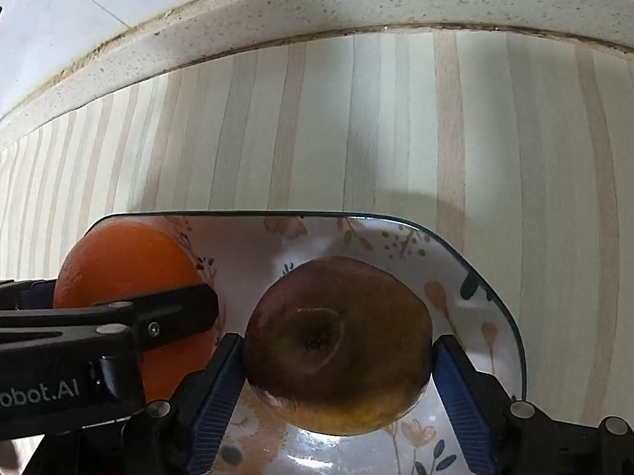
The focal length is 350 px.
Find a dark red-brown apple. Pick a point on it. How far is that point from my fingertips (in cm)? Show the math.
Where the fingertips would meet: at (340, 347), depth ≈ 12.9 cm
Dark red-brown apple: at (340, 346), depth ≈ 9.1 cm
Forward = object depth - fingertip depth = 9.1 - 12.9 = -3.8 cm
Right of the fingertips ≈ 0.0 cm
Down from the fingertips ≈ -1.1 cm
Distance = √(forward² + right² + down²) = √((-3.8)² + 0.0² + (-1.1)²) = 4.0 cm
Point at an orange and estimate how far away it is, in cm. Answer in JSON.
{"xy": [126, 262], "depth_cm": 11.7}
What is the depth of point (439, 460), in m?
0.127
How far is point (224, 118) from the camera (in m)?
0.186
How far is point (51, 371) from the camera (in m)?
0.050
